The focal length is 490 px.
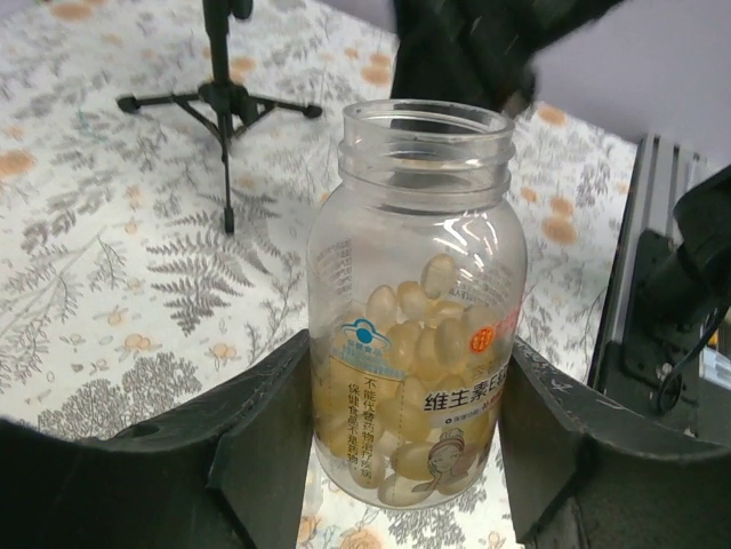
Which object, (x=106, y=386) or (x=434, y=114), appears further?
(x=106, y=386)

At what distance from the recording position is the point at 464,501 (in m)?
0.33

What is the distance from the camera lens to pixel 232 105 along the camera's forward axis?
1.472 feet

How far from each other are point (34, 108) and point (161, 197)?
6.51 inches

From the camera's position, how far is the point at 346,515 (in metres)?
0.32

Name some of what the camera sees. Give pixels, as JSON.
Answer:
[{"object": "see-through jar", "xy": [419, 263]}]

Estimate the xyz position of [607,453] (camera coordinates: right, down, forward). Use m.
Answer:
(0.030, 0.022, 0.058)

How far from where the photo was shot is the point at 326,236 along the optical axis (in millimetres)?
103

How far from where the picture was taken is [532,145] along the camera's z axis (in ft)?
1.94

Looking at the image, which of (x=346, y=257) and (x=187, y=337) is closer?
(x=346, y=257)

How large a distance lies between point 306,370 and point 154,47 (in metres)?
0.59

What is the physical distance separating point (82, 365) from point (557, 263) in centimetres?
41.2

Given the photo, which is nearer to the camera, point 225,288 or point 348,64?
point 225,288

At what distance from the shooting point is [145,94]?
53.3cm

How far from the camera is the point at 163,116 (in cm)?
51.7

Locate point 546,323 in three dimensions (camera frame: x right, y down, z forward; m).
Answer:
(0.164, 0.044, 0.431)

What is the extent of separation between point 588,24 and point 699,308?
30.3cm

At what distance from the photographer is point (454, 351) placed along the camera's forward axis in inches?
3.88
